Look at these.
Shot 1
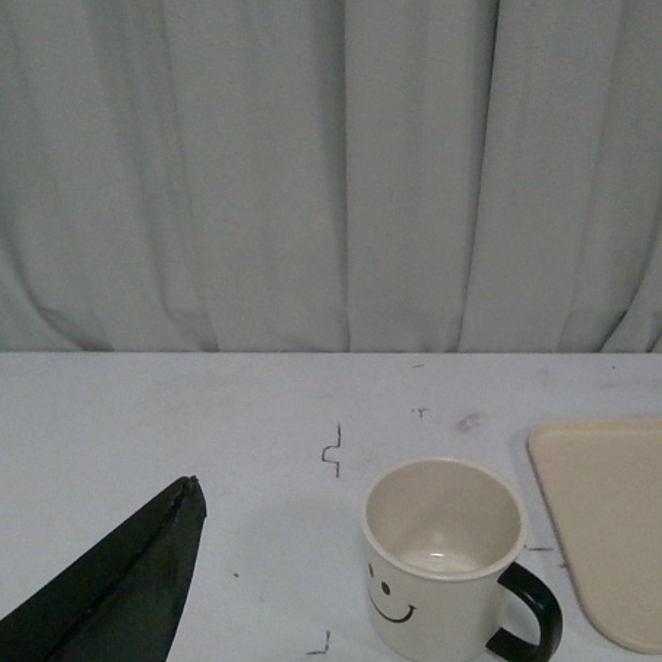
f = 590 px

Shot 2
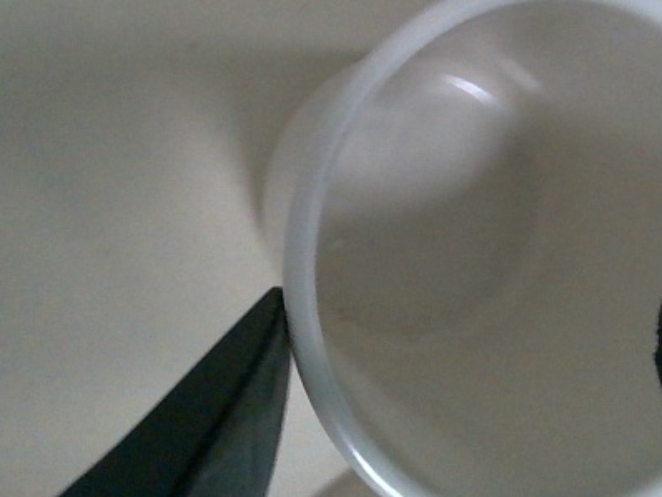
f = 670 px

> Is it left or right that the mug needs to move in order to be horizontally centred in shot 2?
Left
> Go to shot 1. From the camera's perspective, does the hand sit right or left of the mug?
Left
